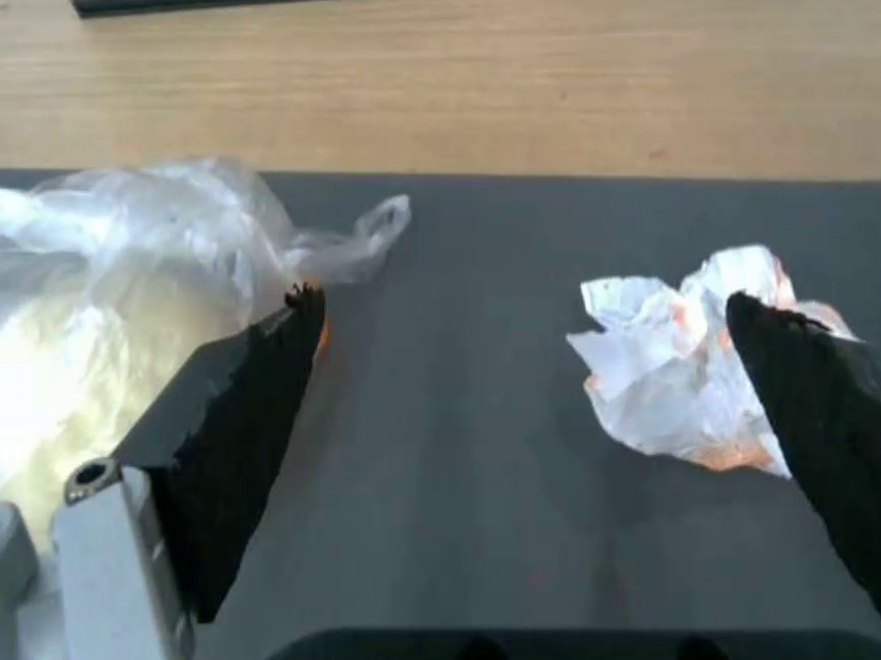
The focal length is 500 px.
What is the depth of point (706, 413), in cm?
16.3
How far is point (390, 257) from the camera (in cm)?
21.7
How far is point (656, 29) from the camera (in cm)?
33.3
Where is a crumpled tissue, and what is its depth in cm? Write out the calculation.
Position in the image: (682, 367)
Endpoints: (672, 456), (730, 248)
Span in the image = sqrt((730 - 672)^2 + (456 - 248)^2) = 216 px
Actual span ≈ 7.7 cm
Distance = focal length * actual span / span in the image = 500 * 7.7 / 216 = 17.8 cm
